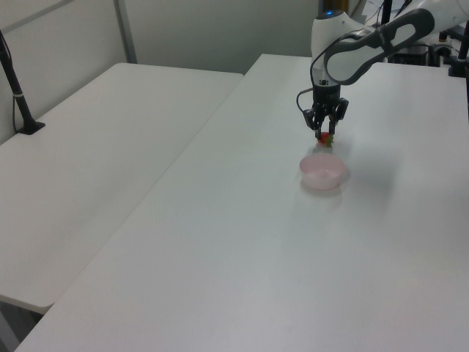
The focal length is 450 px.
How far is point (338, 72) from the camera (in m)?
1.029
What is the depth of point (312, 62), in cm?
116.7
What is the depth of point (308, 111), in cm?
124.1
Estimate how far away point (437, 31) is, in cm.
92.2
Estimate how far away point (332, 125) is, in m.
1.305
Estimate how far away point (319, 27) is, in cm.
109.4
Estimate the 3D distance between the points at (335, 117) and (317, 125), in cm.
6.1
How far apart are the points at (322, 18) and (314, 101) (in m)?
0.231
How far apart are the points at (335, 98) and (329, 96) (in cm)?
2.4
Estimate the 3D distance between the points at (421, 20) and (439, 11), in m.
0.036
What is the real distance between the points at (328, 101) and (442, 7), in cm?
38.1
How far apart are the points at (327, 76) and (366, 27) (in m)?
0.149
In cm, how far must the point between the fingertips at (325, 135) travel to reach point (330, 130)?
2.3
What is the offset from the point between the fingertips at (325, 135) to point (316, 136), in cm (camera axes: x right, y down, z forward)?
-2.8, 0.6, -2.1
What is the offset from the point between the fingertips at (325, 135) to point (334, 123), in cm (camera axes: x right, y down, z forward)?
2.4, -3.2, -2.0
